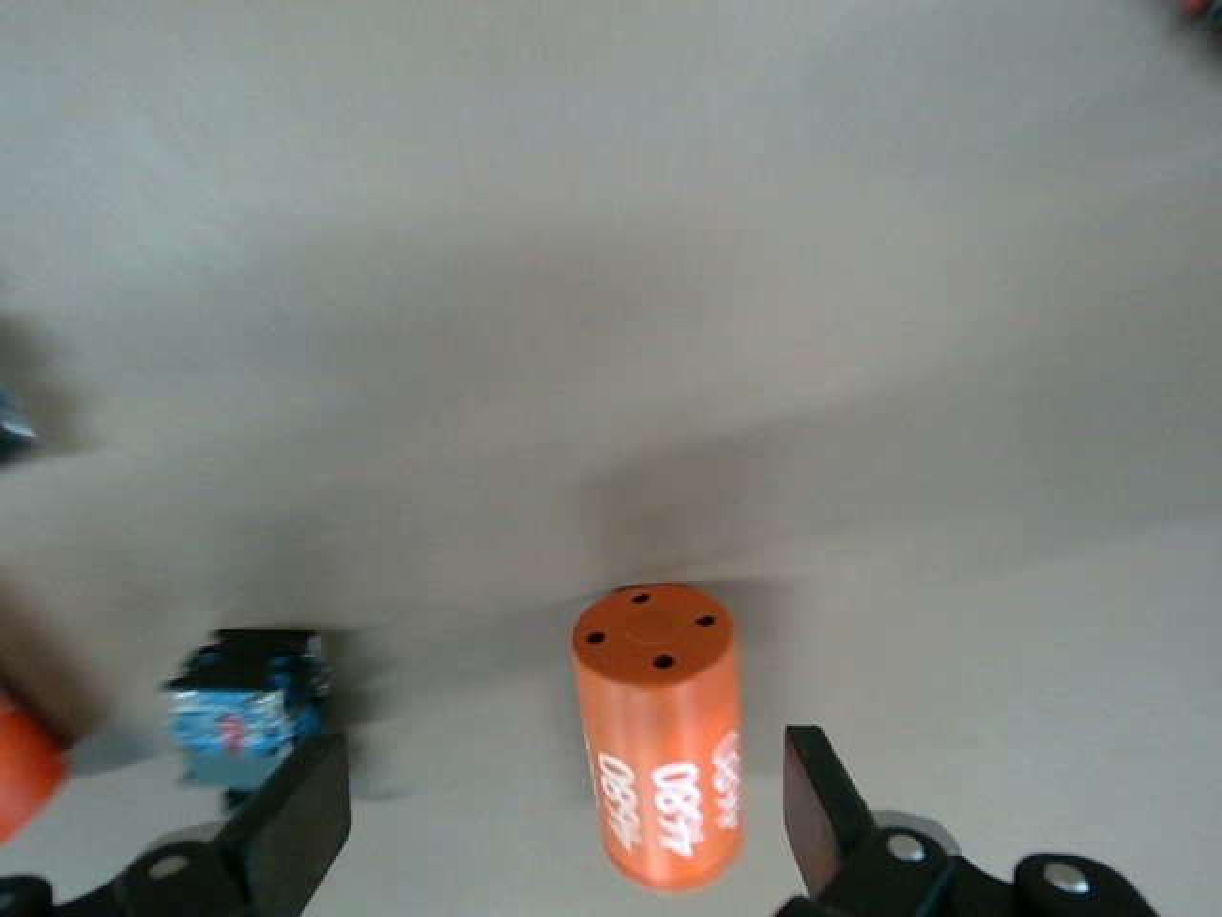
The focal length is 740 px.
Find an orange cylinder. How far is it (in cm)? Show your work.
Location: (655, 648)
Edges: (588, 746), (738, 730)
Span in pixels = √((738 − 588)² + (746 − 730)²) = 151 px
Real span ≈ 4.2 cm
Depth = focal length × real span / span in pixels = 740 × 4.2 / 151 = 20.6 cm
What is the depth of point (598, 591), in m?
0.226
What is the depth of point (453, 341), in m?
0.192
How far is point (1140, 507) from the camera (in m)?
0.208
